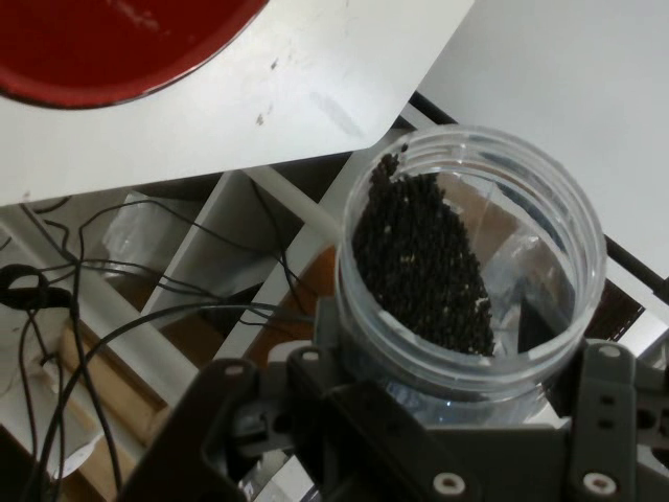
range to the point at (32,89):
18.3 cm
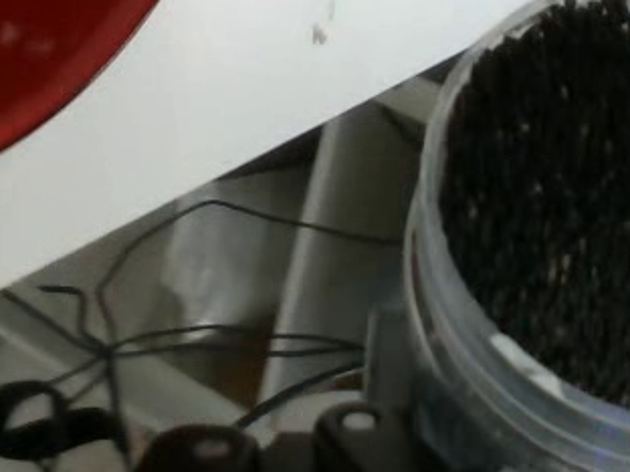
range to the point at (344,426):
14.4 cm
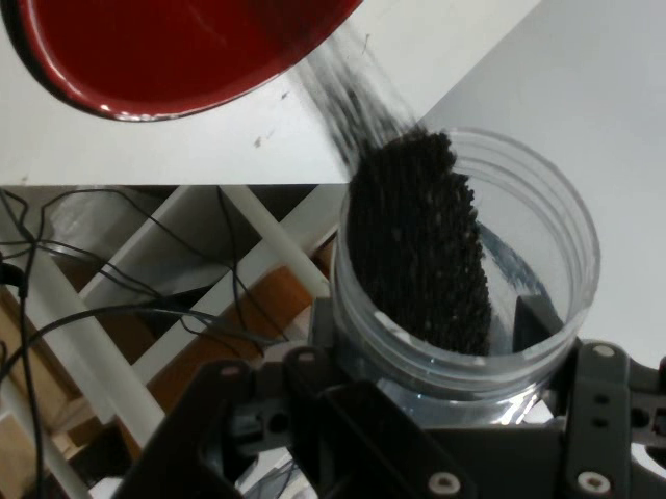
range to the point at (86,464):
161.5 cm
